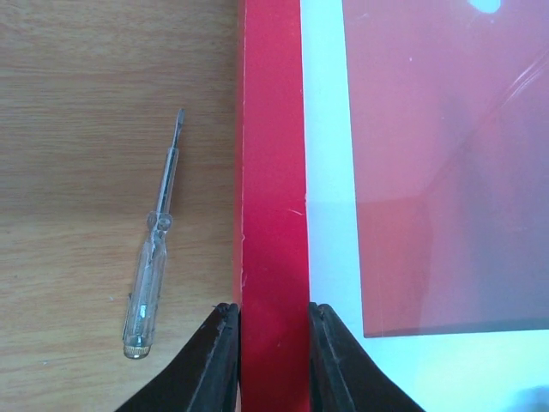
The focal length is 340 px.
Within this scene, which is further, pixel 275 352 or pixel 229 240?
pixel 229 240

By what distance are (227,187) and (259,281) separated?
0.111m

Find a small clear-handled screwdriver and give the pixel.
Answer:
(153, 258)

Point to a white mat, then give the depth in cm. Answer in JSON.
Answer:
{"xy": [326, 172], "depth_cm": 19.4}

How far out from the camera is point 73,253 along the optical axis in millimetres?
174

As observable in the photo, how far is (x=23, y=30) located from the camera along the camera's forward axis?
173 millimetres

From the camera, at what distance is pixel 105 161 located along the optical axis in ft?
0.586

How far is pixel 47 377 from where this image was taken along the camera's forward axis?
16.9 cm

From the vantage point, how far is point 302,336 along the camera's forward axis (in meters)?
0.087

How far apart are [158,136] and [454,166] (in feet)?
0.595

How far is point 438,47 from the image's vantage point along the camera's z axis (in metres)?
0.216

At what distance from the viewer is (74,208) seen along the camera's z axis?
0.573 ft

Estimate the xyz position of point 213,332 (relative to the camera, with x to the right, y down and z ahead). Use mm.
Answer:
(-13, 28, 72)

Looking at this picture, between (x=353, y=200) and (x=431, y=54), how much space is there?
110 mm

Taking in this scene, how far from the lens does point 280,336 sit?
8.6 cm

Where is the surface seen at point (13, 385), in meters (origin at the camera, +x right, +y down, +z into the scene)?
(-0.128, 0.091, 0.166)

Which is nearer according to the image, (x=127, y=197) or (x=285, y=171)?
(x=285, y=171)

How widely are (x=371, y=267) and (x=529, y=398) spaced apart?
12.8 centimetres

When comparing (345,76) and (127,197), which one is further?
(345,76)
